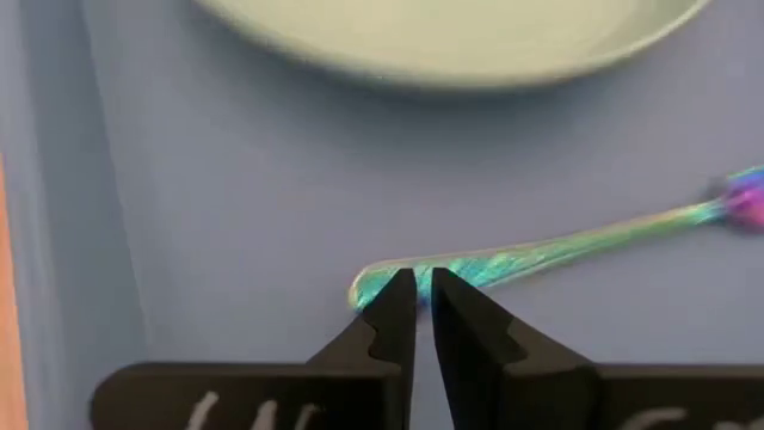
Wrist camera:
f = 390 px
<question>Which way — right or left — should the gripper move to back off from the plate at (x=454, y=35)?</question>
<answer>Left.</answer>
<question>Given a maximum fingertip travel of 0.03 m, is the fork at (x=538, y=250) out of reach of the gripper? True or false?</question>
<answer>True.</answer>
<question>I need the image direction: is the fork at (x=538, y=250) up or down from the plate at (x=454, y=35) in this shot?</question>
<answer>Down.</answer>
